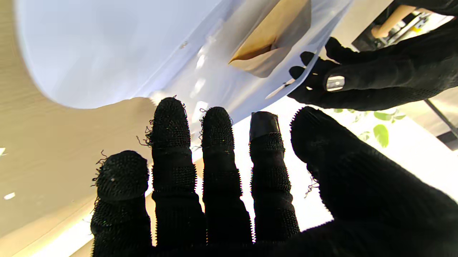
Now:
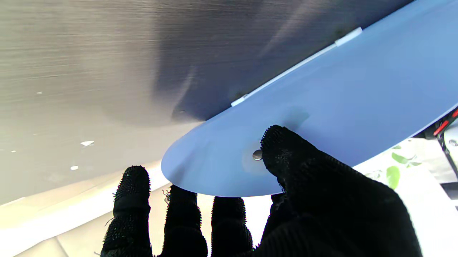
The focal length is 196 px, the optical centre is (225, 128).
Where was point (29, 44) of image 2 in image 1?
out of view
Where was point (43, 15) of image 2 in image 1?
out of view
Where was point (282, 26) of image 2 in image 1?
out of view
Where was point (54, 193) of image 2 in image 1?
[12, 240]
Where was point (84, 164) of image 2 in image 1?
[21, 189]
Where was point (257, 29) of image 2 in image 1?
out of view
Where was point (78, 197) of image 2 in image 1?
[43, 238]
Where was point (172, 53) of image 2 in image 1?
out of view
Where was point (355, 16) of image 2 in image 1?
out of view
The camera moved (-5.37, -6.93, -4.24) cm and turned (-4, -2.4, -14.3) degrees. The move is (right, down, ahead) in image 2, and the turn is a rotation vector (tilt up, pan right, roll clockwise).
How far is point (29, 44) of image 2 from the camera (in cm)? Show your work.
Same point in image 1: out of view, so can't triangulate
Estimated depth ≈ 10.1 cm
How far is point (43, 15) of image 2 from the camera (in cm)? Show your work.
Same point in image 1: out of view, so can't triangulate
Estimated depth ≈ 9.1 cm
